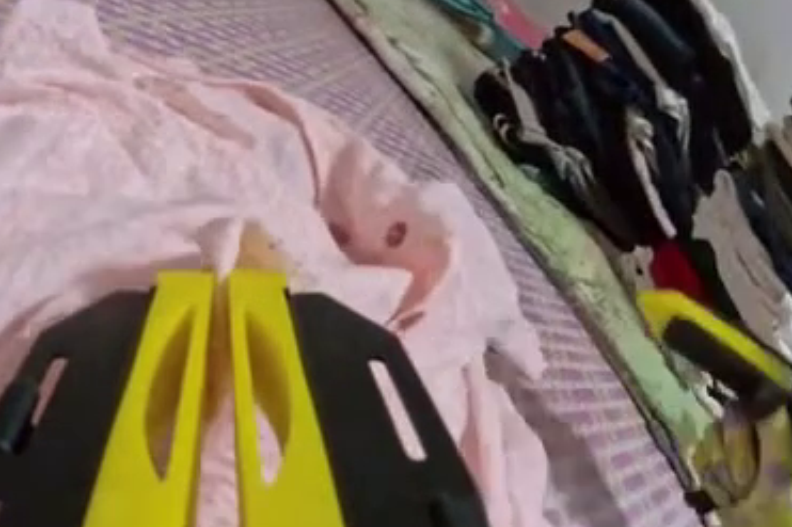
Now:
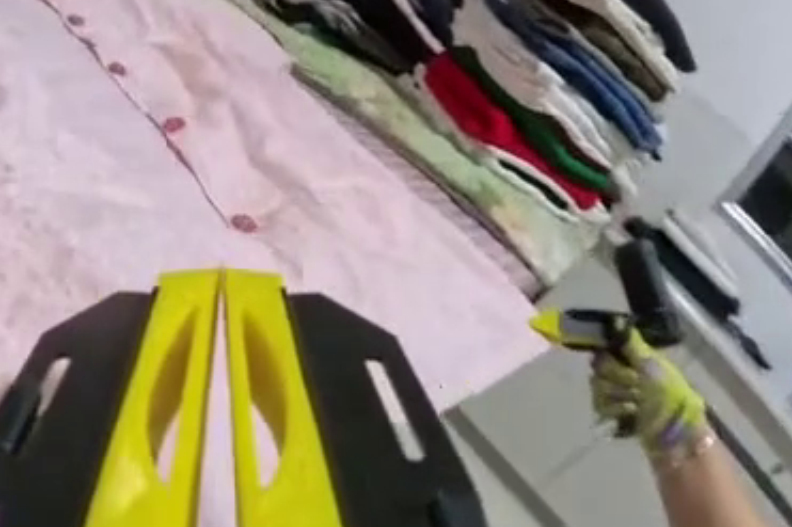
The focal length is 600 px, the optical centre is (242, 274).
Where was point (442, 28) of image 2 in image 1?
[680, 209]
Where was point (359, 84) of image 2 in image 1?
[580, 259]
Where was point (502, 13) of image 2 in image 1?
[755, 218]
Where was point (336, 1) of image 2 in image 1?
[572, 149]
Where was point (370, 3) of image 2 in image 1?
[608, 160]
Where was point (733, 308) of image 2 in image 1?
out of view
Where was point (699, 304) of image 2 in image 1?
out of view
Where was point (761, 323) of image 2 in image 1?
out of view
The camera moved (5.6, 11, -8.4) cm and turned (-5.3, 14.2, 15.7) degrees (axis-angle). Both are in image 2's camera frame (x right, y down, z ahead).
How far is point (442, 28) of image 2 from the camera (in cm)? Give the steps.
Same point in image 1: (680, 209)
Lens distortion: too large to triangulate
Estimated depth ≈ 118.4 cm
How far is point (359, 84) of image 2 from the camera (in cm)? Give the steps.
Same point in image 1: (580, 259)
Lens distortion: too large to triangulate
Estimated depth ≈ 94.2 cm
